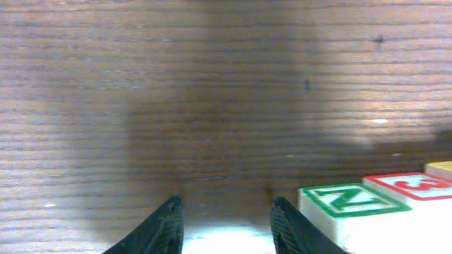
Relative to my fingertips, how far to the side is the block located at column 438, row 169 in cm? Positive means left.
-9.4

If the hand keeps moving straight where it points, how far until the fingertips are level with the block located at column 438, row 169 in cm?
1.2

Tell me whether the block located at column 438, row 169 is above or below the gripper axis in the wrist view, and how far. (in cm) Positive means up.
+1.1

